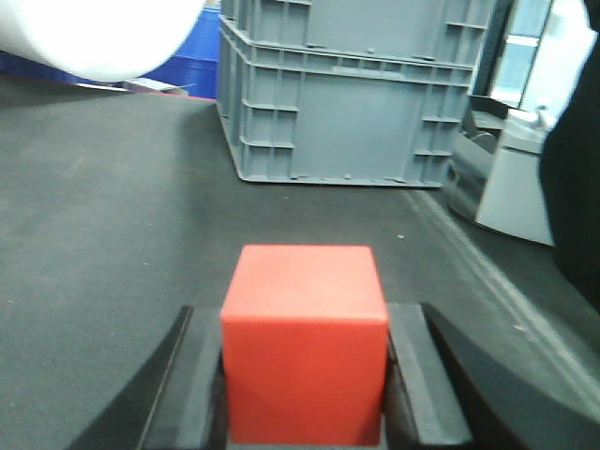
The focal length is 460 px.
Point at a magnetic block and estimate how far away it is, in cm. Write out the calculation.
Location: (305, 348)
Opposite edges: (222, 345), (388, 345)
Apparent size = 388 - 222 = 166 px
Physical size ≈ 3.2 cm
Depth = focal length × physical size / apparent size = 460 × 3.2 / 166 = 8.9 cm
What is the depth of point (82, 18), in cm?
104.4
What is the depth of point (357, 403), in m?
0.09
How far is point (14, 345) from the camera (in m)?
0.41
